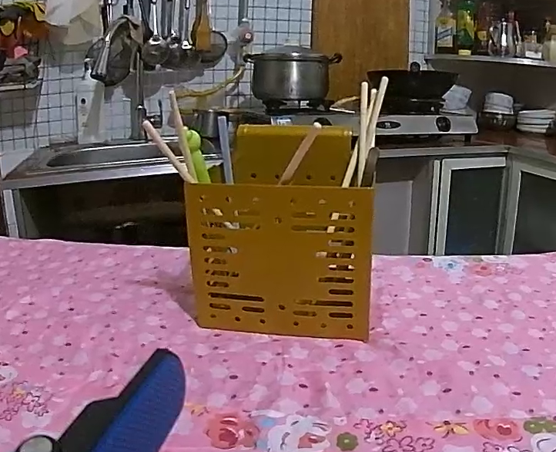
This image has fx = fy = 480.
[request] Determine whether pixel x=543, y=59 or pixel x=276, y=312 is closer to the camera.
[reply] pixel x=276, y=312
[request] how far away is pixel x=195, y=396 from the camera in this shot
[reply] 1.0 ft
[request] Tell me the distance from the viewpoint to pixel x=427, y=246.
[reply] 4.7 ft
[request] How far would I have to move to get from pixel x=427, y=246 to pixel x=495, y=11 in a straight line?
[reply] 3.5 ft
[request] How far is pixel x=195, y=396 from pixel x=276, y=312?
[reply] 0.4 ft
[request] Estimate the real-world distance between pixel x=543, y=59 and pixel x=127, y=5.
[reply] 5.1 ft
